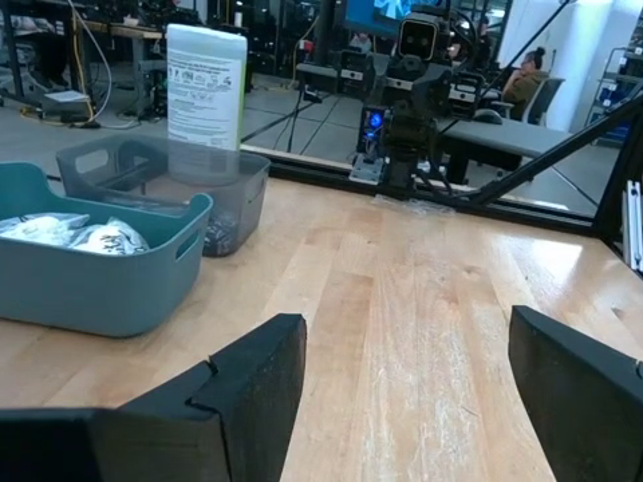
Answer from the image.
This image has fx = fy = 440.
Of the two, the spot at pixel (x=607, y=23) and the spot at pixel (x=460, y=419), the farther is the spot at pixel (x=607, y=23).
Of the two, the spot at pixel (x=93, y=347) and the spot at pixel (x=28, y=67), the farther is the spot at pixel (x=28, y=67).
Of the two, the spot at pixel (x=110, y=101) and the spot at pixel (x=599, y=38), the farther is the spot at pixel (x=110, y=101).
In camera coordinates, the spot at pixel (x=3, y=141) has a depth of 3.29 m.
